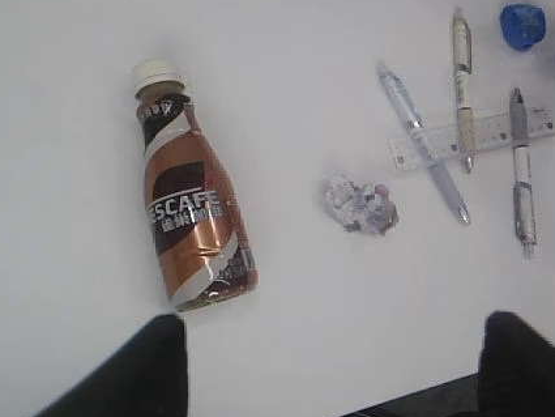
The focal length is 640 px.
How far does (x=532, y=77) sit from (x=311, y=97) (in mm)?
218

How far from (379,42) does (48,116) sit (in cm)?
26.7

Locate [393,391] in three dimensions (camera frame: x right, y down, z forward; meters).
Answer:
(0.086, 0.135, 0.474)

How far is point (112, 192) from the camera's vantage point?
45.0 centimetres

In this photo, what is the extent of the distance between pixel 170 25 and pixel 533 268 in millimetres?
352

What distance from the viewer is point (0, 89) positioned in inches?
17.54

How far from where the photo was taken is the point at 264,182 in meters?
0.481

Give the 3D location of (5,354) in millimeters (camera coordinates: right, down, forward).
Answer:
(-165, 89, 412)

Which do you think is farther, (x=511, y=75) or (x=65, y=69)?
(x=511, y=75)

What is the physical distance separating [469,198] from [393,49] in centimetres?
14.1

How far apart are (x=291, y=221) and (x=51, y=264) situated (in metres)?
0.166

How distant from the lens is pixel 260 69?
50.0 centimetres

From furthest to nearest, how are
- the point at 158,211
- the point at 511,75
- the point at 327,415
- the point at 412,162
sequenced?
the point at 511,75
the point at 412,162
the point at 327,415
the point at 158,211

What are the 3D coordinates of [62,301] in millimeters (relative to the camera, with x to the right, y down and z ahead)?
(-137, 59, 427)

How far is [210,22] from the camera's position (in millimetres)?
498

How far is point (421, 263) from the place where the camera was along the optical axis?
1.645 ft

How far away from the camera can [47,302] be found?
0.425 meters

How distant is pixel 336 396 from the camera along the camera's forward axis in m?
0.462

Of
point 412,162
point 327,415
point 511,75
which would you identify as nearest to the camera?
point 327,415

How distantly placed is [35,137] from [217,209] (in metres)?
0.137

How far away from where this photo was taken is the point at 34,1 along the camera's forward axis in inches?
18.30

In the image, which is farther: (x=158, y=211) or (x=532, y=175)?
(x=532, y=175)

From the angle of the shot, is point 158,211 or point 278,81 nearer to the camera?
point 158,211
